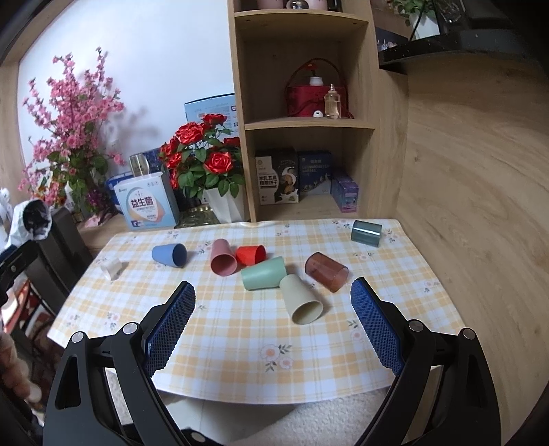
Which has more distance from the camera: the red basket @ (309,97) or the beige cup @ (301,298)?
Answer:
The farther one is the red basket.
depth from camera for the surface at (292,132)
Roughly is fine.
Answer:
It's about 0.90 m away.
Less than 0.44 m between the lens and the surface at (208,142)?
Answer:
no
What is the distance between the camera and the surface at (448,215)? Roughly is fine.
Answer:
0.42 m or so.
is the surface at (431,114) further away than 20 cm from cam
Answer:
yes
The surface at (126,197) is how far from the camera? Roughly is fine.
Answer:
0.78 m or so.
